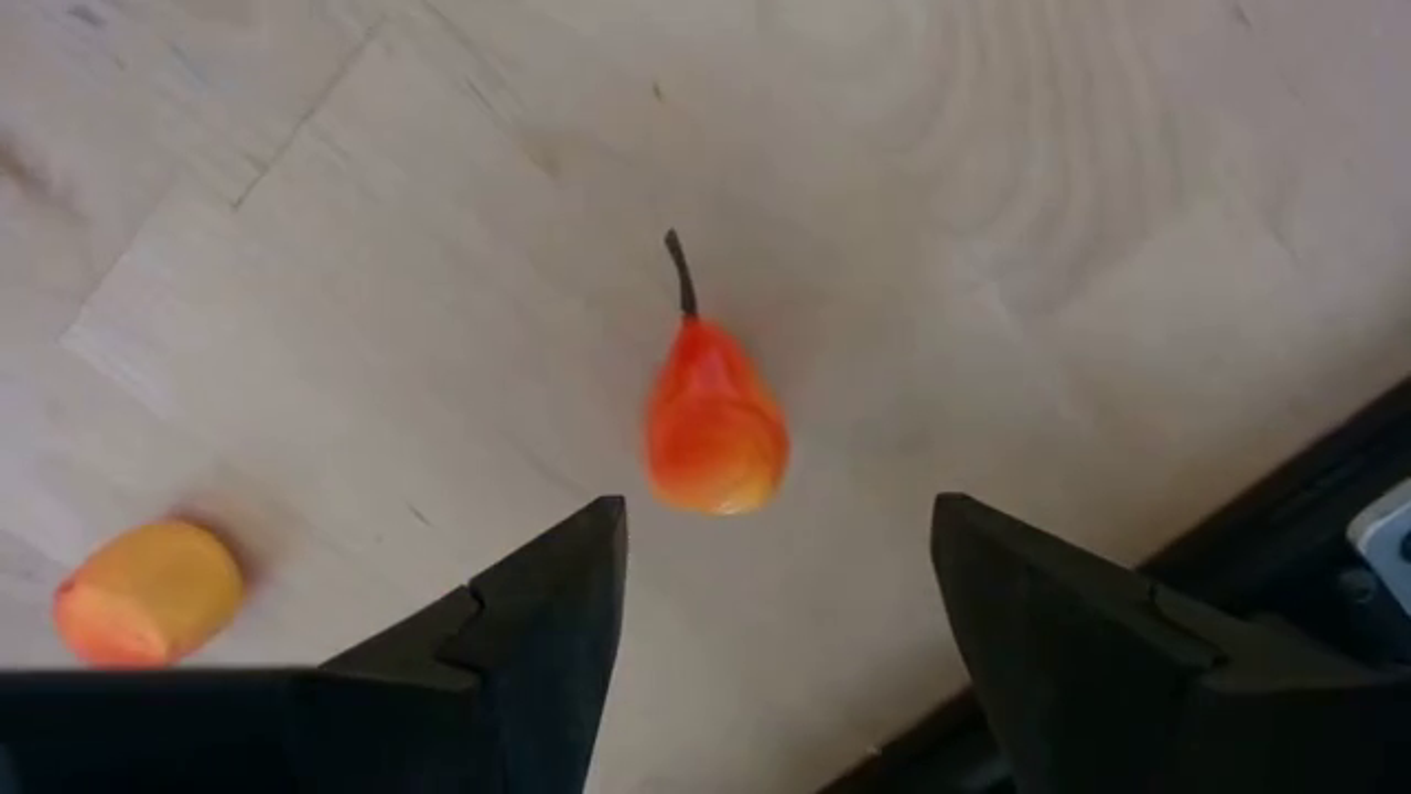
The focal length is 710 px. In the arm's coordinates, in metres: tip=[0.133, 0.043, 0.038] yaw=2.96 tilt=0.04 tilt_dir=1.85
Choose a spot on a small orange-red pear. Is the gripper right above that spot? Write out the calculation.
Small orange-red pear: pixel (715, 420)
Where the gripper would land: (764, 451)
Gap right in the image: about -0.008 m
Gap up in the image: about 0.007 m
Image right, in the arm's axes = (cos(yaw), sin(yaw)) = (cos(2.96), sin(2.96)) = (-0.984, 0.181)
Image up, in the arm's axes = (-sin(yaw), cos(yaw)) = (-0.181, -0.984)
Move = gap right * image right + gap up * image up = -0.008 * (-0.984, 0.181) + 0.007 * (-0.181, -0.984) = (0.007, -0.008) m
New position = tip + move = (0.133, 0.043) + (0.007, -0.008) = (0.140, 0.035) m
Length of the move = sqrt(0.007^2 + (-0.008)^2) = 0.011 m
Lined up (within 0.02 m)? 0.011 < 0.02, so yes
